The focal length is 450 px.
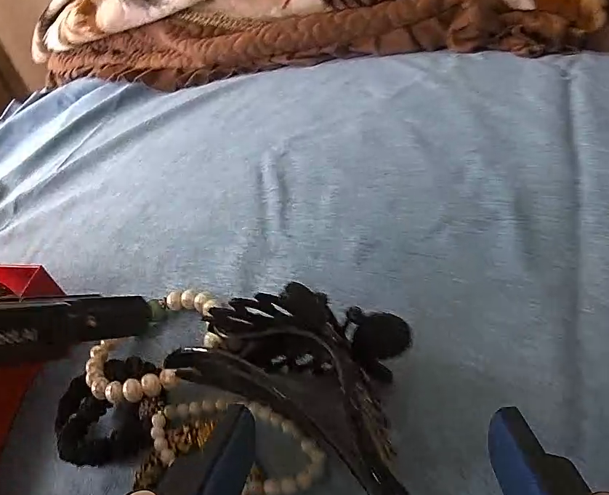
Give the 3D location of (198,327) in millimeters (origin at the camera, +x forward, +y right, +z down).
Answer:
(207, -51, 37)

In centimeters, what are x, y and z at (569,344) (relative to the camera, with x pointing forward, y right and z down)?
(13.8, 9.6, 3.4)

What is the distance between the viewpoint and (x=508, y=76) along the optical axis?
280mm

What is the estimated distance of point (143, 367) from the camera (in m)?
0.186

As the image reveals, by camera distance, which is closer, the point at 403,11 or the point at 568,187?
the point at 568,187

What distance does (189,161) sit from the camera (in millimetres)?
325

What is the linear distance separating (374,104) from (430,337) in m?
0.192

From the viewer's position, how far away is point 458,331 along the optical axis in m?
0.159

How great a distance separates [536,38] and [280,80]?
8.85 inches

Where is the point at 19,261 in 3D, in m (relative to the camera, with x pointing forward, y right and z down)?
(0.327, -0.246, 0.005)

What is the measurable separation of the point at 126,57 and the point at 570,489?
0.611m

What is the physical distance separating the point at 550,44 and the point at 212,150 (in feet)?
0.925

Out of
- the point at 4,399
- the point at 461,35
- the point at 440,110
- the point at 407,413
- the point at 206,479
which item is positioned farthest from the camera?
the point at 461,35

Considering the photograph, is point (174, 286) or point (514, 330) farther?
point (174, 286)

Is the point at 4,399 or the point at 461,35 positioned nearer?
the point at 4,399

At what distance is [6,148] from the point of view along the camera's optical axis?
0.574 meters

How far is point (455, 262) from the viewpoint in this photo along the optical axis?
0.182 meters

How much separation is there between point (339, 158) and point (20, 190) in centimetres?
40.2

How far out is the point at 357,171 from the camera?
0.813ft

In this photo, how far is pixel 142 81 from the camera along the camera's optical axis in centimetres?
48.4

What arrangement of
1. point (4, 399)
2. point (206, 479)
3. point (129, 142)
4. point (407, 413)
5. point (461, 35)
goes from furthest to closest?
point (129, 142), point (461, 35), point (4, 399), point (407, 413), point (206, 479)

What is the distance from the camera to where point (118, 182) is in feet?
1.138
